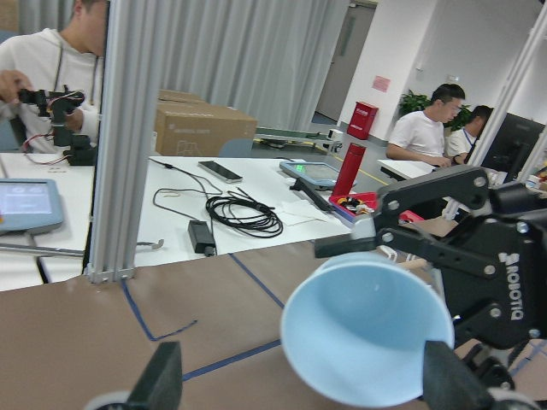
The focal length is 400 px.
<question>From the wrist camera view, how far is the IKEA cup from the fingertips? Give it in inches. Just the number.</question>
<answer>3.6</answer>
